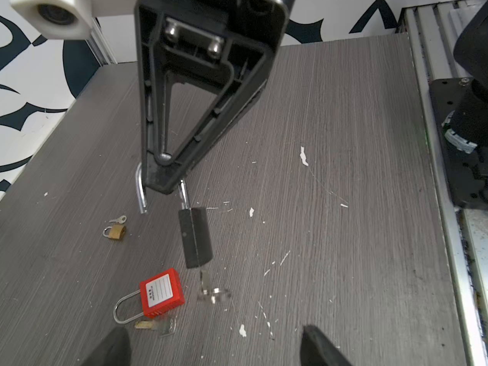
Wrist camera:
To narrow the gripper's gap from the small brass padlock located at (114, 231), is a move to the left or to the right needed?
Answer: Left
Based on this photo, does the red padlock located at (160, 290) appear right of the end effector? Return a boolean.
Answer: False
Regarding the picture, is the red padlock located at (160, 290) down or up from the small brass padlock located at (114, 231)?
Answer: Down
